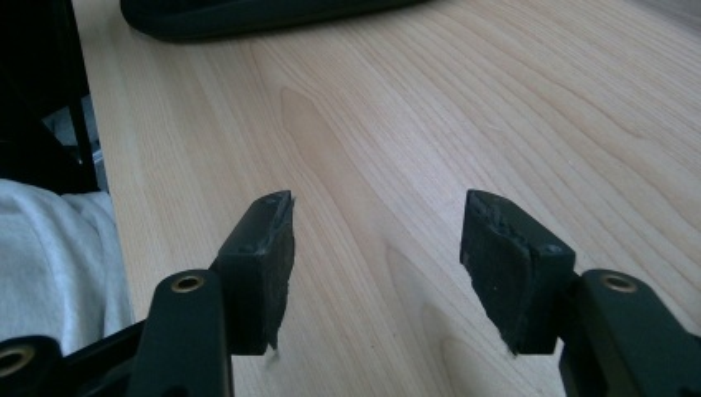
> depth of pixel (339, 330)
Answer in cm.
15.8 centimetres
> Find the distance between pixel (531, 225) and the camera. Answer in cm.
7.9 centimetres
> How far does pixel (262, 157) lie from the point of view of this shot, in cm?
21.0 centimetres
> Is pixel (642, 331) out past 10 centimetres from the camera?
no
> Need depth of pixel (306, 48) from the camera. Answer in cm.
24.5 centimetres
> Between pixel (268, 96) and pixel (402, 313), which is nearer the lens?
pixel (402, 313)
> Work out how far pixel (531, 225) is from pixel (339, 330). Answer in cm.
10.4 centimetres
